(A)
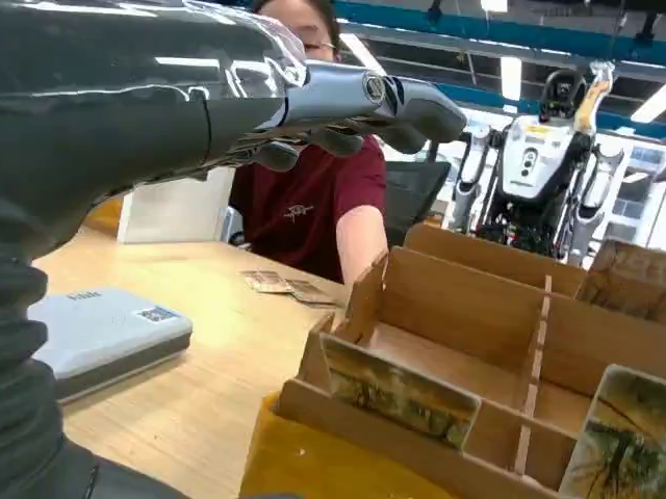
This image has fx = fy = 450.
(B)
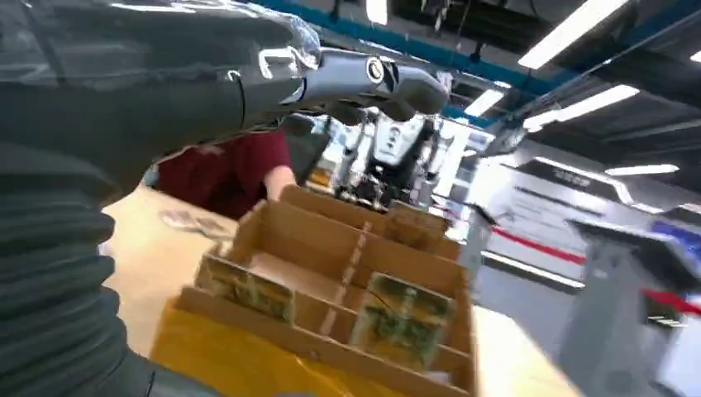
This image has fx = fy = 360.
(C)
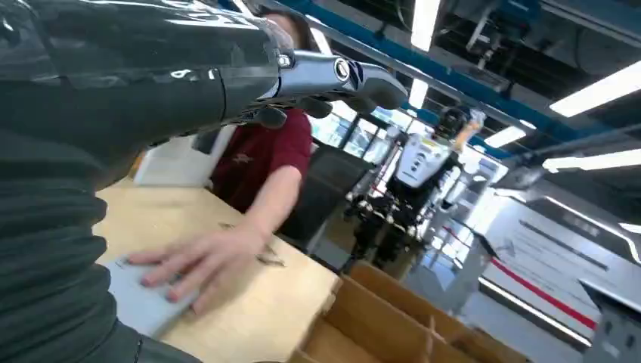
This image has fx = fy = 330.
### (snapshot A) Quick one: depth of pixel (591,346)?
Around 9 in

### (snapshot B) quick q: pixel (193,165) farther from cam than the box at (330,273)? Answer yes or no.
Yes

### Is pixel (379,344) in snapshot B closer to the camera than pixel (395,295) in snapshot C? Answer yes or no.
Yes

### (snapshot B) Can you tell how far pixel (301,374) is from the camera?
Around 8 in

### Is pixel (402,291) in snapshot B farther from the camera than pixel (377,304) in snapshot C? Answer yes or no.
No

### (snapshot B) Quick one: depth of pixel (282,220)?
Around 13 in

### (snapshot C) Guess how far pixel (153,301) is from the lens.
Around 12 in

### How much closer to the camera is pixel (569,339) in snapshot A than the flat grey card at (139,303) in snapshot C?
2 in

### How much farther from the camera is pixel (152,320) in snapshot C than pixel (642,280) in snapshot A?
3 in

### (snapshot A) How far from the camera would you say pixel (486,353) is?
Around 10 in

